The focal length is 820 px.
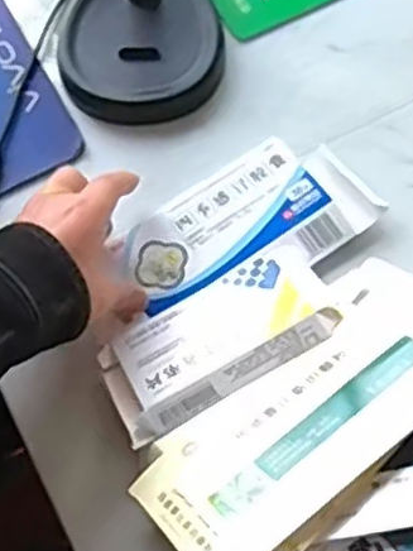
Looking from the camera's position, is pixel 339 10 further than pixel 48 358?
Yes

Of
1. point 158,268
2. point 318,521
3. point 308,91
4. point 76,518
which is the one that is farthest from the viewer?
point 308,91

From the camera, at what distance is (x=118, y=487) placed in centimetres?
49.9

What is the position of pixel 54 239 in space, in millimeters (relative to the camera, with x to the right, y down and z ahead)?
(-85, -20, 457)

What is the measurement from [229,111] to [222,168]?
0.173 ft

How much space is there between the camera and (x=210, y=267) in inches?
21.61

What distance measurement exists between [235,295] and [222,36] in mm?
211

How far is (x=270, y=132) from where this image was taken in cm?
59.5

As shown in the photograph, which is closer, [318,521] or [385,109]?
[318,521]

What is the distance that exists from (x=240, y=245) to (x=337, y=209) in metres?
0.069

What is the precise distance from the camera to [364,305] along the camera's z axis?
0.519 metres

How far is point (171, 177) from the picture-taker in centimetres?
58.0

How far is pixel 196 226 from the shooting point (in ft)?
1.842

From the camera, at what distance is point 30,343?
1.441ft

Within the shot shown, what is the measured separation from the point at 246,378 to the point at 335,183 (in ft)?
0.514

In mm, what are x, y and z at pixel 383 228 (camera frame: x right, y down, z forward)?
(120, -32, 566)

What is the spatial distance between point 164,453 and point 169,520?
4.7 cm

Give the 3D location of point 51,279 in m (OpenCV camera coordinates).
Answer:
(-0.085, 0.002, 0.441)

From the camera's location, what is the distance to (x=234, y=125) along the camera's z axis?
598 mm

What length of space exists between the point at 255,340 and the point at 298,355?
0.027 metres

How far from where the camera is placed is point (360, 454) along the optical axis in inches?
16.87

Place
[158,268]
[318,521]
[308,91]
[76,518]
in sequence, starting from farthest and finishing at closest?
[308,91]
[158,268]
[76,518]
[318,521]

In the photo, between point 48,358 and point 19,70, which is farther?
point 19,70
